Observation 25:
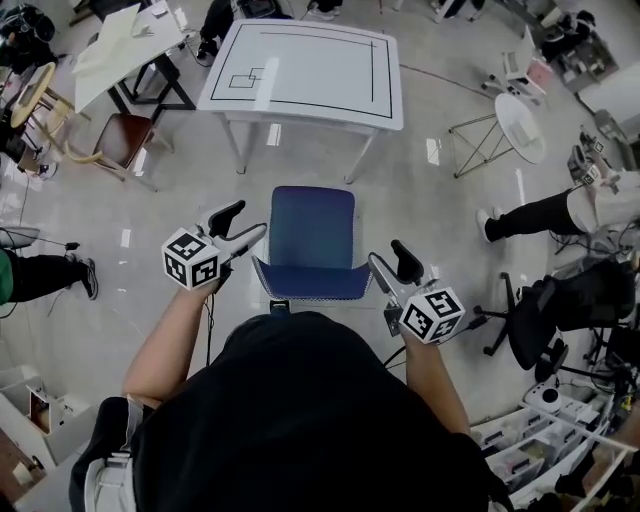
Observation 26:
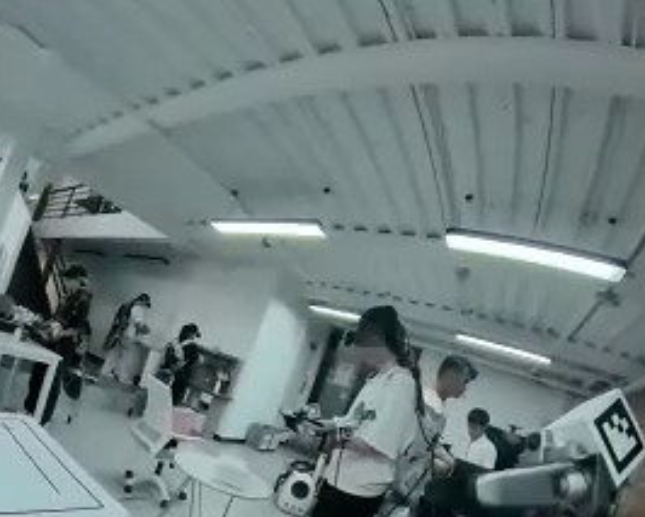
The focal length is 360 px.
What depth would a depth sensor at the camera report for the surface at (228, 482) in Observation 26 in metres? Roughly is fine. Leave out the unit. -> 1.3
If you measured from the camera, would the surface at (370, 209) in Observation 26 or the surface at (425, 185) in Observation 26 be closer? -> surface at (425, 185) in Observation 26
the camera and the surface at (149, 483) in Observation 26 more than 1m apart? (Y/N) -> Y
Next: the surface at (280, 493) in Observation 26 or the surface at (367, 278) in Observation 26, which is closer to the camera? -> surface at (280, 493) in Observation 26
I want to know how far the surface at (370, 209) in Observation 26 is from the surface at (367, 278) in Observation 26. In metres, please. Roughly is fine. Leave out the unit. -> 1.7
